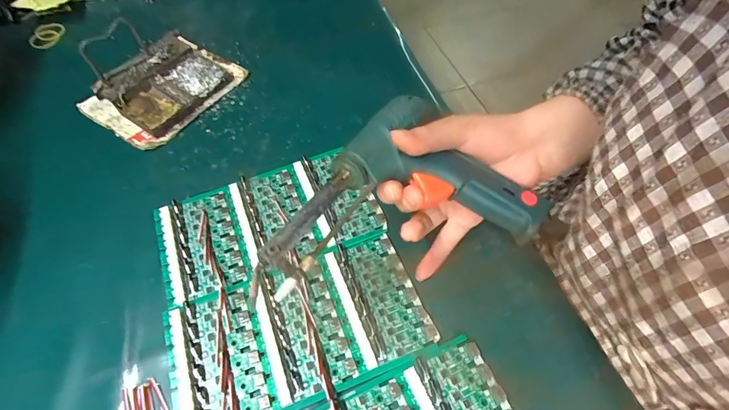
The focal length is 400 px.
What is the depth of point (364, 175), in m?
0.255
